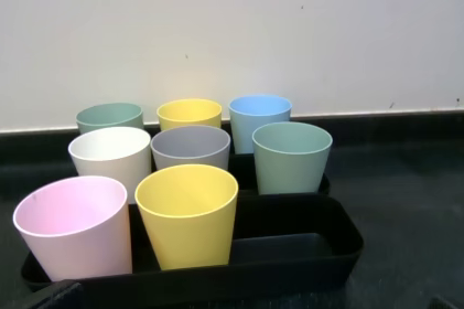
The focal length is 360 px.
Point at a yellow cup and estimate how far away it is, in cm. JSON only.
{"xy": [185, 193], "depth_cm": 29.5}
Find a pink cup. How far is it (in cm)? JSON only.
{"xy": [71, 216], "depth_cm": 27.3}
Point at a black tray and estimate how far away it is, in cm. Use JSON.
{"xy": [299, 242], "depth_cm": 34.0}
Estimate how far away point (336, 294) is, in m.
0.290
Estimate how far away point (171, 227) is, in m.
0.240
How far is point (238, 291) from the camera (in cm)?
27.9
